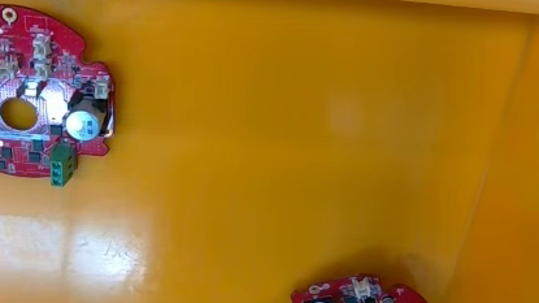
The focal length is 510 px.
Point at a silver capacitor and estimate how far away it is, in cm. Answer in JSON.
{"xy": [85, 120], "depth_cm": 22.6}
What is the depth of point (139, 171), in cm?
26.4
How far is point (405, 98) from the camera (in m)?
0.253
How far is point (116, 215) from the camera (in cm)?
27.4
